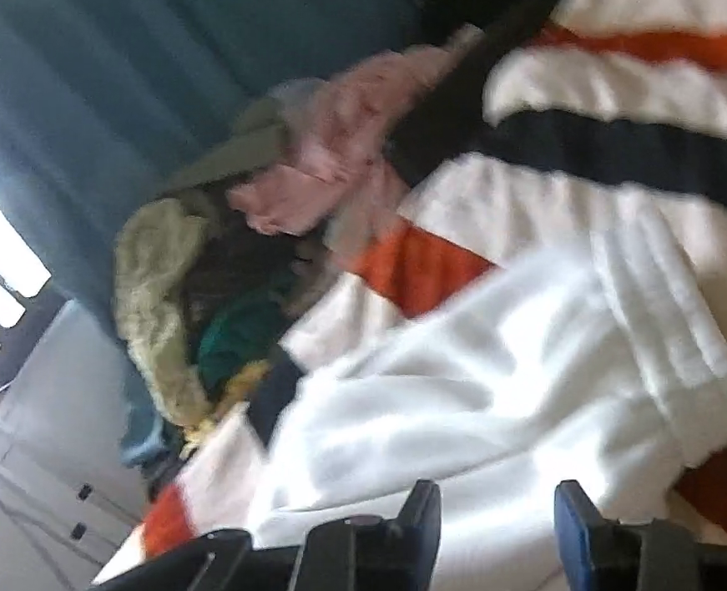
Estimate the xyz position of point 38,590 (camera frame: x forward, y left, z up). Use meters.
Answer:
(1.703, 1.133, -0.914)

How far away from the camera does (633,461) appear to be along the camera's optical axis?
0.235 meters

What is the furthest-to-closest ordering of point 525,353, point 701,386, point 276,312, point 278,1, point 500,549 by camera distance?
1. point 278,1
2. point 276,312
3. point 525,353
4. point 500,549
5. point 701,386

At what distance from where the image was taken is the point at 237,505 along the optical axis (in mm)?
603

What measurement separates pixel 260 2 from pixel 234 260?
34.47 inches

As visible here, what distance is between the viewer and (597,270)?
0.296 m

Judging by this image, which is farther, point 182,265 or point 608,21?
point 182,265

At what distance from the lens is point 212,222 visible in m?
1.493

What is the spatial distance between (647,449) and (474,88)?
106.0cm

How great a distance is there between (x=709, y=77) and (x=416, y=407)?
1.458 ft

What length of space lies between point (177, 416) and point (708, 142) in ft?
4.097

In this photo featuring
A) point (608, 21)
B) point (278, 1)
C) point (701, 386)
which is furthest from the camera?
point (278, 1)

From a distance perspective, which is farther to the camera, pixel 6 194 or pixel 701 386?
pixel 6 194

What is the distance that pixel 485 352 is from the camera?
365 mm

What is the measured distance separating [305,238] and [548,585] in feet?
3.817

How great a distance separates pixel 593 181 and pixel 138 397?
56.08 inches

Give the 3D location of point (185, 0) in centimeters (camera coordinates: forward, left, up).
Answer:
(166.2, 56.2, 86.9)

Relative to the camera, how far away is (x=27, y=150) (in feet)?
5.013

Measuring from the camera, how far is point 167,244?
1.499m

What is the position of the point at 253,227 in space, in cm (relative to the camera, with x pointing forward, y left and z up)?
(138.8, 25.0, 15.3)

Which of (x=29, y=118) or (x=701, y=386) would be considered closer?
(x=701, y=386)

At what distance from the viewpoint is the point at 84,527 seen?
1.504m

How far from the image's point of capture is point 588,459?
0.249 metres
